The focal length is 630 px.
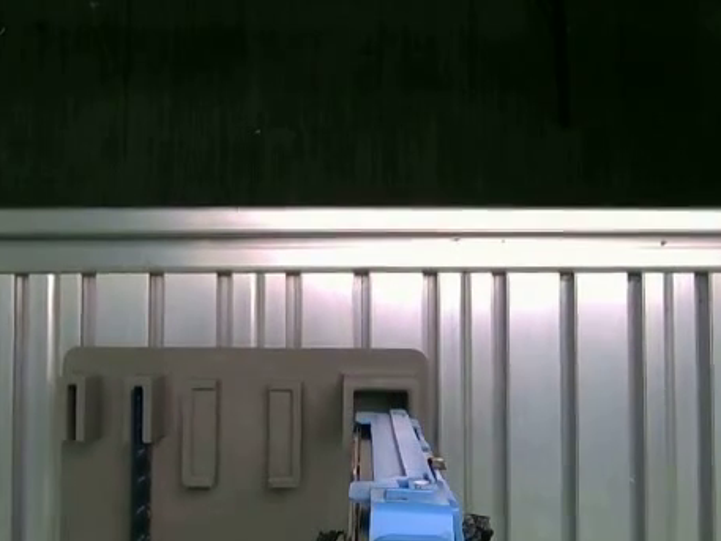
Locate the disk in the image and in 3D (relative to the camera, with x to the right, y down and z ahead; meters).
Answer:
(406, 519), at (0.010, 0.052, 0.128)

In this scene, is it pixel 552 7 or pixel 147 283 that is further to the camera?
pixel 552 7

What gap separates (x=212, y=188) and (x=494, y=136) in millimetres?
541

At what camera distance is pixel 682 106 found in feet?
3.954

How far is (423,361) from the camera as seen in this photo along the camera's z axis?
0.352 m

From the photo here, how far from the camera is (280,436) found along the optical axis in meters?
0.339

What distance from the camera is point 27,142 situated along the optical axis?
3.917ft

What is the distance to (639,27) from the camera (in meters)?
1.217

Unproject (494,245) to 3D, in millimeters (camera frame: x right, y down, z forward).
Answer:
(78, -14, 364)

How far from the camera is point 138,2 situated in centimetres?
121.3

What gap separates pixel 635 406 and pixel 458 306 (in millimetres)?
117

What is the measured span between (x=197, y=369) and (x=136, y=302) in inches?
2.16

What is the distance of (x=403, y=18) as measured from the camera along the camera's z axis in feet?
3.976

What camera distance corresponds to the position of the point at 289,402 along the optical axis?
341 millimetres

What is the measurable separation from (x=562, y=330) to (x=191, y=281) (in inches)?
8.51

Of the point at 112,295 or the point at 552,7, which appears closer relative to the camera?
the point at 112,295

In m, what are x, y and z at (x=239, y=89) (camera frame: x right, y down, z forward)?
(-0.230, -0.343, 1.199)

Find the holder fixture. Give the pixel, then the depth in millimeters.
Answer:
(243, 445), 343 millimeters
